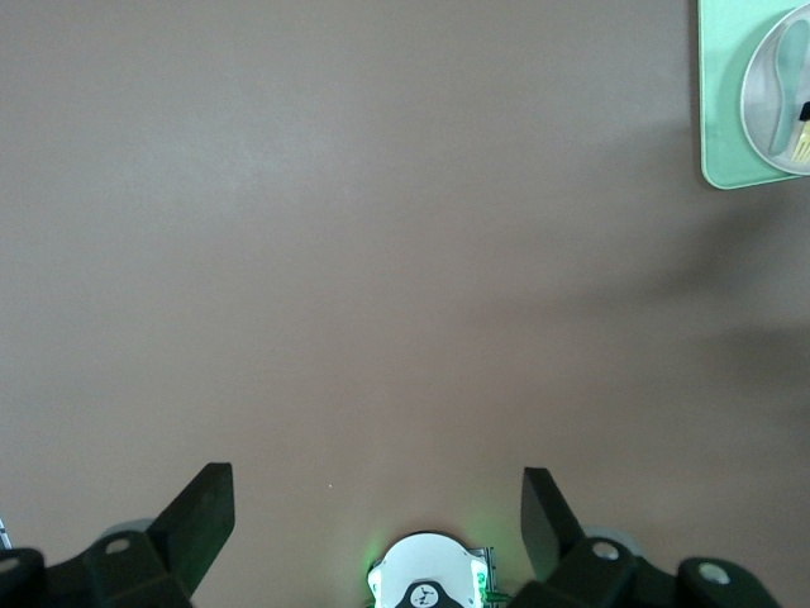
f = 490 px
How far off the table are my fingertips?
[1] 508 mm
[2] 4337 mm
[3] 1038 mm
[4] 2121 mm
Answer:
1
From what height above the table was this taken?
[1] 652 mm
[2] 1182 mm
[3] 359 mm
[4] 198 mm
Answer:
1
